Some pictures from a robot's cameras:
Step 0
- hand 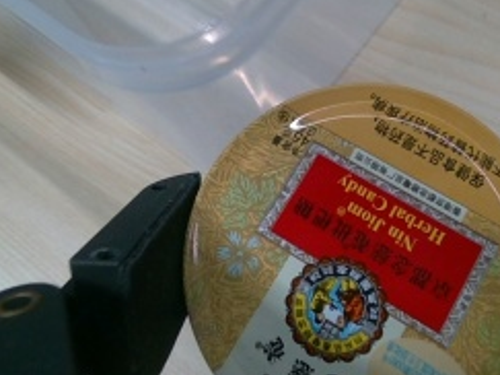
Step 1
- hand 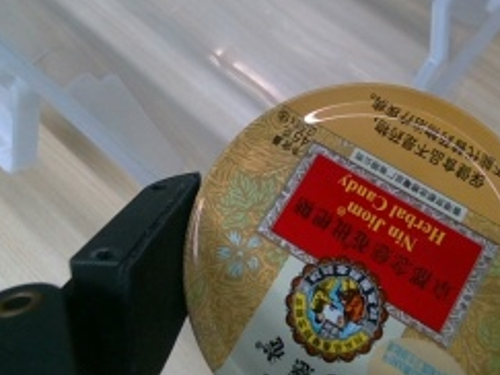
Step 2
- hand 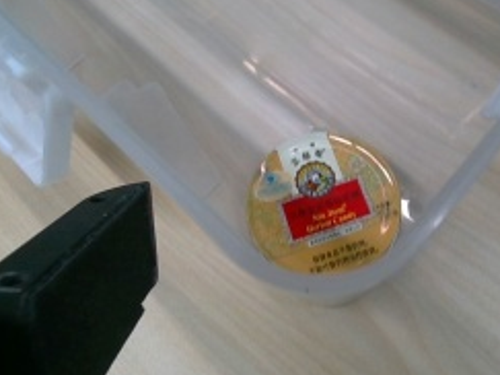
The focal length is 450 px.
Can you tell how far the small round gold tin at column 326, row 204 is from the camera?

around 20.0 cm

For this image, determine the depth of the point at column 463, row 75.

around 23.5 cm

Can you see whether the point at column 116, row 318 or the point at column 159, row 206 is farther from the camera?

the point at column 159, row 206

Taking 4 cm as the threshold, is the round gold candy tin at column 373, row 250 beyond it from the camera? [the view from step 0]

yes

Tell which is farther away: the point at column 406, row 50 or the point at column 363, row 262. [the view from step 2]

the point at column 406, row 50

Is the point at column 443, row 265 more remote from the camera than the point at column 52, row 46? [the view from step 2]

no

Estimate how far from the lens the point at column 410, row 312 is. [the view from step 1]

around 7.4 cm

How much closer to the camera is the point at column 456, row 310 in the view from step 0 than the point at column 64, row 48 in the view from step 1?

22.3 cm

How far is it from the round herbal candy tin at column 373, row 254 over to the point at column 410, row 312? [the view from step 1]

around 1.2 cm

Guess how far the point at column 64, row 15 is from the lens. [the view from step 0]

around 26.1 cm

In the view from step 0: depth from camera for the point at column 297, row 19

around 23.7 cm

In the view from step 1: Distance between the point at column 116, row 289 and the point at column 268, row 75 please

around 22.2 cm

